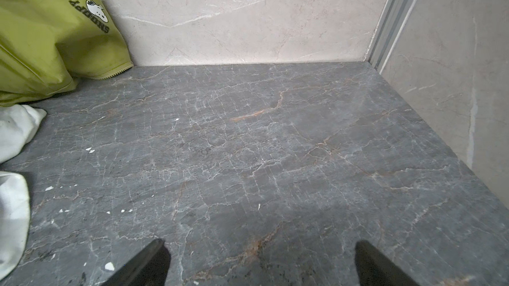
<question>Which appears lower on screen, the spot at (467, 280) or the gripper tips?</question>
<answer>the spot at (467, 280)</answer>
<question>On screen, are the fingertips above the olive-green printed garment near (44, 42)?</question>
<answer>no</answer>
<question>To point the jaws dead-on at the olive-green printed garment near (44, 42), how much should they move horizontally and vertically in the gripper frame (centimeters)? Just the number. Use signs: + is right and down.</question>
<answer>-30.1, -8.0</answer>
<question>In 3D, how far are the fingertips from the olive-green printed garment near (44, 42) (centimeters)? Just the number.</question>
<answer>39.2</answer>
